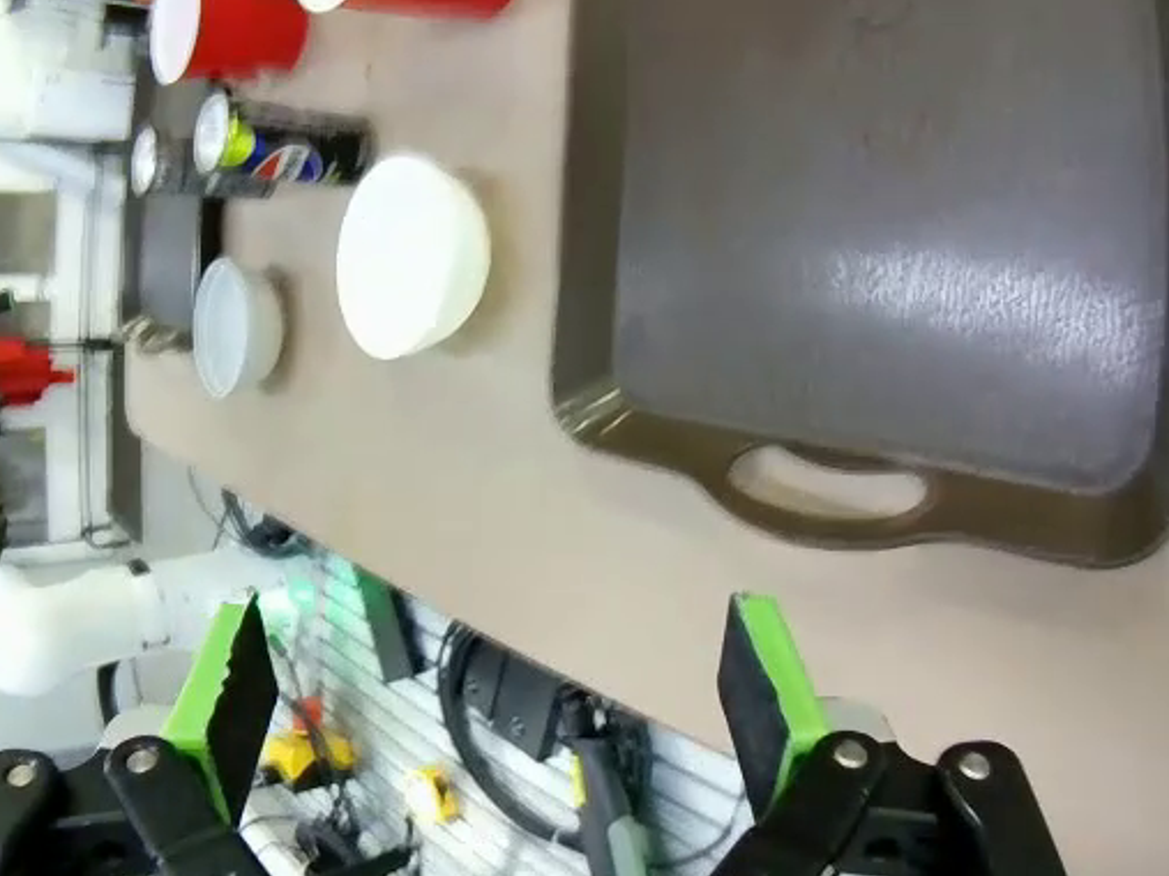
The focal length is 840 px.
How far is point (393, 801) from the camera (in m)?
0.83
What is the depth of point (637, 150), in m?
0.38
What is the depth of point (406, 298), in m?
0.47
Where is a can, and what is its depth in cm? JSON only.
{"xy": [254, 146], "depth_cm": 50.3}
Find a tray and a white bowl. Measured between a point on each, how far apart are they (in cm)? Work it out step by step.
Tray: pixel (884, 162), depth ≈ 28.8 cm
White bowl: pixel (413, 236), depth ≈ 46.2 cm
Offset across the image ≈ 19.2 cm
Depth offset = 46.2 - 28.8 = 17.4 cm
Total distance = sqrt(offset across the image^2 + depth offset^2) = sqrt(19.2^2 + 17.4^2) = 25.9 cm
